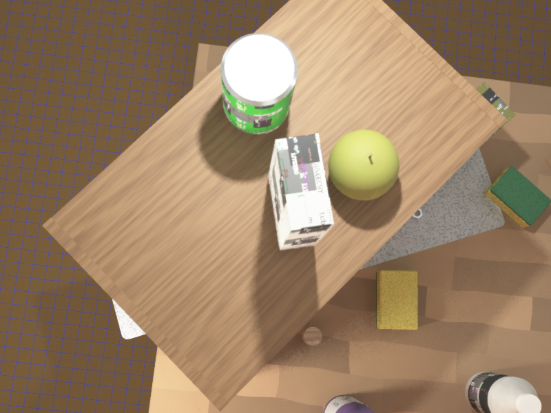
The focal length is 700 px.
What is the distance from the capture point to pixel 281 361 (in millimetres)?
1106

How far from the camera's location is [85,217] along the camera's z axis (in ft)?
2.46

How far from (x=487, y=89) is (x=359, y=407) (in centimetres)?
48.4

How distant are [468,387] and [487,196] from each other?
0.31 m

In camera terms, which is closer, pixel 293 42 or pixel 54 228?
pixel 54 228

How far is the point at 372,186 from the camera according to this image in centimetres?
71.3

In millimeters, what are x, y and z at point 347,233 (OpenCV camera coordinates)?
(78, 29, 762)

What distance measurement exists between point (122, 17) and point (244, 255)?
4.413 feet

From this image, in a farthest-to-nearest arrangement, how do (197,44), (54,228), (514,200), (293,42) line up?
1. (197,44)
2. (514,200)
3. (293,42)
4. (54,228)

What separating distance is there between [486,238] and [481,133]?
407 millimetres

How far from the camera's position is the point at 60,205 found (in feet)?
5.96

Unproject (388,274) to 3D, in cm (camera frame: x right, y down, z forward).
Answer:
(17.6, 10.6, 110.1)

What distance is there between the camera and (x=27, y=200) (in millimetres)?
1816

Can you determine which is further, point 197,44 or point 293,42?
point 197,44

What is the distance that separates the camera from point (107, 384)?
1750 millimetres

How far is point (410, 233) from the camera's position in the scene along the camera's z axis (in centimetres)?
114.8

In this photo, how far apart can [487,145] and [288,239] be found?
0.64 meters

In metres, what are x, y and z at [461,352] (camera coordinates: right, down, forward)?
(0.296, 0.233, 1.122)

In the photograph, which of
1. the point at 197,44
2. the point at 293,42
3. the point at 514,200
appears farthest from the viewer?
the point at 197,44

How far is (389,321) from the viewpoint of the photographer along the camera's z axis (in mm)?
1089

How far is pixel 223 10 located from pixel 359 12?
1192 millimetres

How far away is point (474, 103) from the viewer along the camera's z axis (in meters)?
0.79

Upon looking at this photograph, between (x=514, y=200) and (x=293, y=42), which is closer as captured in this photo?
(x=293, y=42)
